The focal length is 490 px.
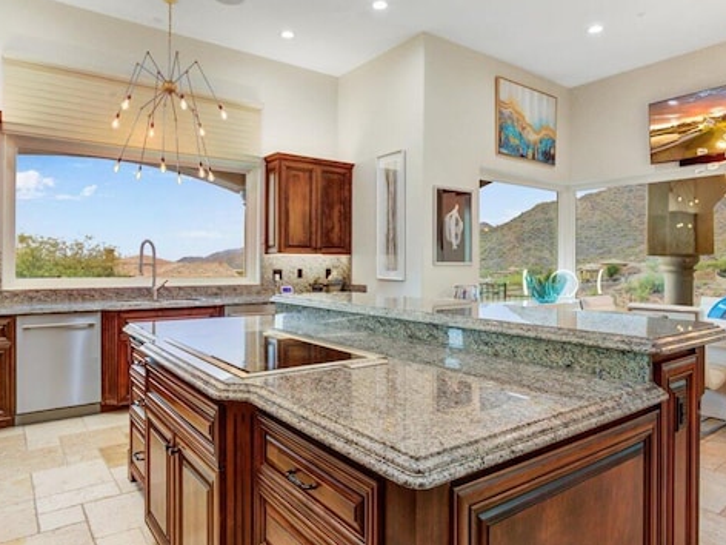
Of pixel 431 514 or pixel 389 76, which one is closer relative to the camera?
pixel 431 514

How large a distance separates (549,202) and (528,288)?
2.04m

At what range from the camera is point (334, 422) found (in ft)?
3.51

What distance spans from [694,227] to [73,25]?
668 cm

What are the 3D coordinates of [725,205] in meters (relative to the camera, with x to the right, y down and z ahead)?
(3.88, -0.72, 5.39)

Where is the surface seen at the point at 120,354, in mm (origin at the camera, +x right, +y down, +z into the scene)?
(-2042, 692, 4113)

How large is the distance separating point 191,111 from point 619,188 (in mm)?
5098

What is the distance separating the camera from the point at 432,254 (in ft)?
16.4

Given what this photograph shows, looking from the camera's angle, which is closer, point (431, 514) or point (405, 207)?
point (431, 514)

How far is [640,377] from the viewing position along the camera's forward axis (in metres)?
1.42

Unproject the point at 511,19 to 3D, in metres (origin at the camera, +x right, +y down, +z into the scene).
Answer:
(1.39, -2.38, 4.65)

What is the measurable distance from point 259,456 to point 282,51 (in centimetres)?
488

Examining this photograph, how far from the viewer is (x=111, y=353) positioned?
13.4ft

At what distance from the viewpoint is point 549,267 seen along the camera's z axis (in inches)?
261

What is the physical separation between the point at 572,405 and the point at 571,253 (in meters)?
5.94

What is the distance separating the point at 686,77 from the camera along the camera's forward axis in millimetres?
5511

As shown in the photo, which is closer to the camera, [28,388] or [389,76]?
[28,388]

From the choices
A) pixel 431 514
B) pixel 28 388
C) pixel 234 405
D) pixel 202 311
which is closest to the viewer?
pixel 431 514

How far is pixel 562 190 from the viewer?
21.6 ft

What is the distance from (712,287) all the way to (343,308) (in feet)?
16.1

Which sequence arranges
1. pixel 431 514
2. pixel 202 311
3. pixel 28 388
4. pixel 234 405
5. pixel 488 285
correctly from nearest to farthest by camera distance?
1. pixel 431 514
2. pixel 234 405
3. pixel 28 388
4. pixel 202 311
5. pixel 488 285

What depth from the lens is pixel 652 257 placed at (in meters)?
5.93

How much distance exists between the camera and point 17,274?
4214 mm
